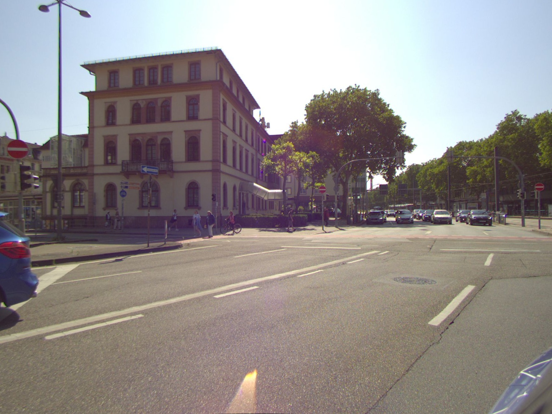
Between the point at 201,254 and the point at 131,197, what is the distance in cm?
2324

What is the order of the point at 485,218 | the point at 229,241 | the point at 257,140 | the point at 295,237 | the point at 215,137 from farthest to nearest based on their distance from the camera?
1. the point at 257,140
2. the point at 485,218
3. the point at 215,137
4. the point at 295,237
5. the point at 229,241

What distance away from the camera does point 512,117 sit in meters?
69.2

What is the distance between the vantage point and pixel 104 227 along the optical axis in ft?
108

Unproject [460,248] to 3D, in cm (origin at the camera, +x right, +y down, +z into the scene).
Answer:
(673, 146, 1300)

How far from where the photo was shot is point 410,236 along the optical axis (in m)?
19.3

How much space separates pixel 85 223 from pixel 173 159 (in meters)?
11.6

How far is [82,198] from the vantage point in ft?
114

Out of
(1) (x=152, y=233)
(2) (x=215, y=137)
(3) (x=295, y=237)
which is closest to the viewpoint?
(3) (x=295, y=237)

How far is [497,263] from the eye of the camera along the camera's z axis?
9329 millimetres

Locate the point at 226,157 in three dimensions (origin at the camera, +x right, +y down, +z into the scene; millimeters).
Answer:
(-4941, -4738, 33903)

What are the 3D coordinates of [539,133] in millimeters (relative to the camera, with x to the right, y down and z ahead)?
(48525, -13070, 66058)

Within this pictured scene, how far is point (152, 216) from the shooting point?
31806mm

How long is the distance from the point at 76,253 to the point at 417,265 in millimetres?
11013

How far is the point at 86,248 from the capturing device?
564 inches

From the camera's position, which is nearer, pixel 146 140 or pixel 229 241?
pixel 229 241

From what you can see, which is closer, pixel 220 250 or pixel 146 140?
pixel 220 250

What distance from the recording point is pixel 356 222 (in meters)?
37.0

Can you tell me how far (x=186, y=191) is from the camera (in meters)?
31.5

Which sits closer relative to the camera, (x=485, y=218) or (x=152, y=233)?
(x=152, y=233)

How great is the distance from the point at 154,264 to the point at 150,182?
24.5 m

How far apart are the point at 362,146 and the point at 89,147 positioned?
1304 inches

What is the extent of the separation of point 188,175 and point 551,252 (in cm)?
2648
